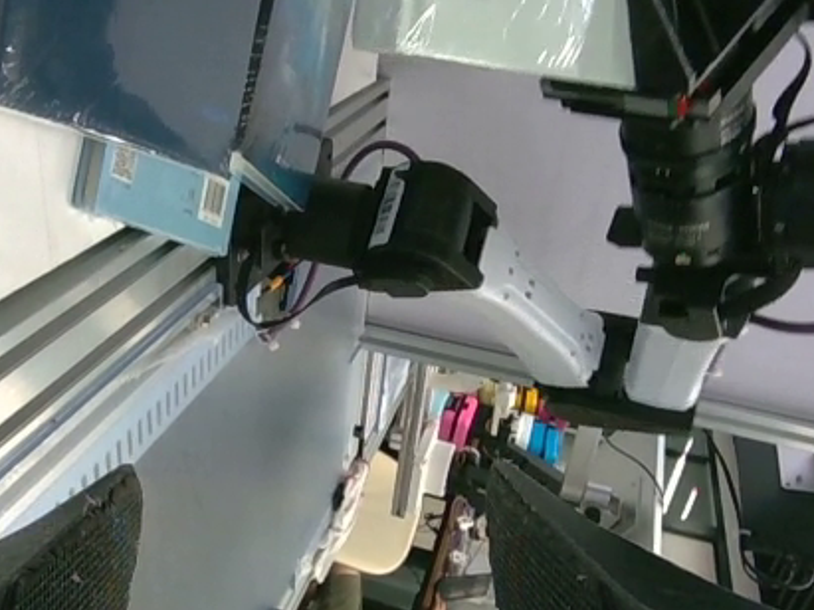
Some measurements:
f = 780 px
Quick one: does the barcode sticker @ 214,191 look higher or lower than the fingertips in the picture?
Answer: The barcode sticker @ 214,191 is higher in the picture.
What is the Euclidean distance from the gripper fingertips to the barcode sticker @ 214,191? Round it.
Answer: That's about 32 centimeters.
